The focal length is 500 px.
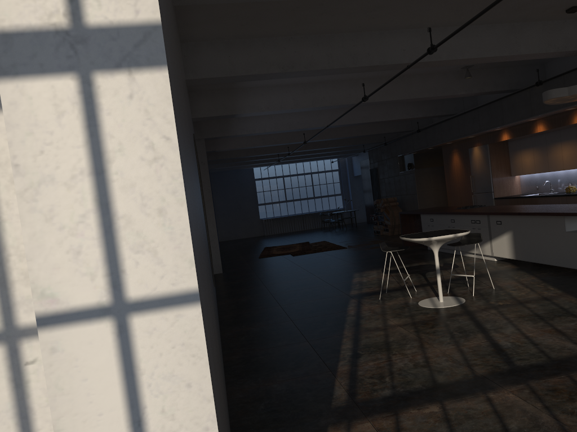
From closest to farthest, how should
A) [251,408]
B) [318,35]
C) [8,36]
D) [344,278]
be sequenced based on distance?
[8,36], [251,408], [318,35], [344,278]

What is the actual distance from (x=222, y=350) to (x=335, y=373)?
5.79ft

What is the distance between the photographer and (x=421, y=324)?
583 cm

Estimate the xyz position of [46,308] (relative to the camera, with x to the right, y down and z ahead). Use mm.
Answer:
(-661, 205, 1254)

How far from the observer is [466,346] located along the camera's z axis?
16.0 feet

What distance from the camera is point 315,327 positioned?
630 cm

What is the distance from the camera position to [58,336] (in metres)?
1.26

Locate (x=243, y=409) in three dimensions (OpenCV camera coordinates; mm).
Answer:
(-534, 1480, 4045)

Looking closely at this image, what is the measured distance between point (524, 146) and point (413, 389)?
393 inches

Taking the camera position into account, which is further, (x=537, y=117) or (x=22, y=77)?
(x=537, y=117)

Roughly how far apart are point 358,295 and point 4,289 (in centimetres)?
686

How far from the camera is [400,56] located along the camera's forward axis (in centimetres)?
748

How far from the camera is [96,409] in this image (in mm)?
1285

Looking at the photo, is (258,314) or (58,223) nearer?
(58,223)

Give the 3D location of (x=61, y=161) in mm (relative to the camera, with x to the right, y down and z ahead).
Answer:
(-621, -163, 1250)

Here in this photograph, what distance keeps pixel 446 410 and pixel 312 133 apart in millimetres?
13264

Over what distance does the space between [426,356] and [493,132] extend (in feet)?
30.5

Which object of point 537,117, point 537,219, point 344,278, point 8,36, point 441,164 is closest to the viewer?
point 8,36

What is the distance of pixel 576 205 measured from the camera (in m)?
8.34

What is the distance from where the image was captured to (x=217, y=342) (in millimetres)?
3412

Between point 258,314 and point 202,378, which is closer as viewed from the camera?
point 202,378

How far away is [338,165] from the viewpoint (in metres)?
26.9

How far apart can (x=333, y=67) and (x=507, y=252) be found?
458 cm
